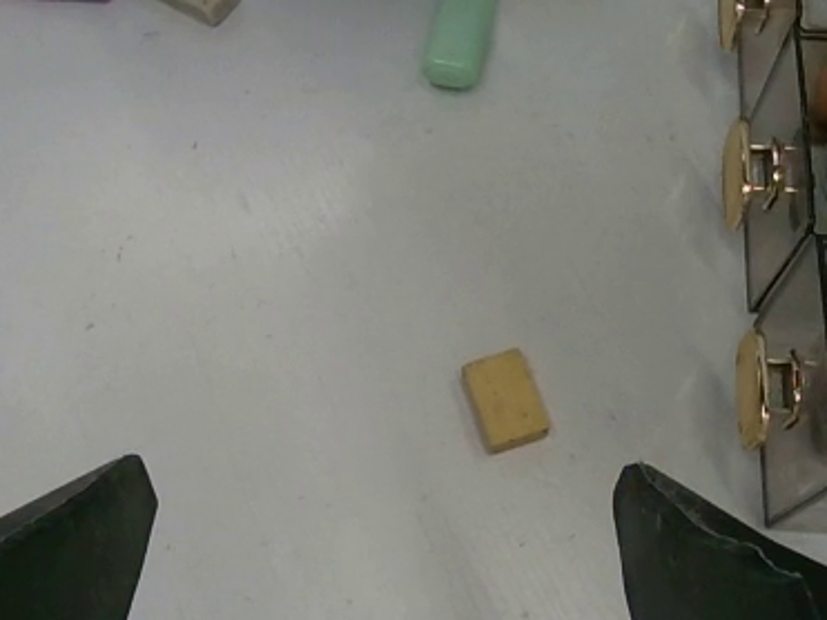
Query: To drag the tray at x=774, y=197 away from the centre of the photo, which way should it be pulled, right or left?
Result: right
Query: Which way, left or right, is the wrong direction to pan the camera to centre the tray at x=774, y=197?
Result: left
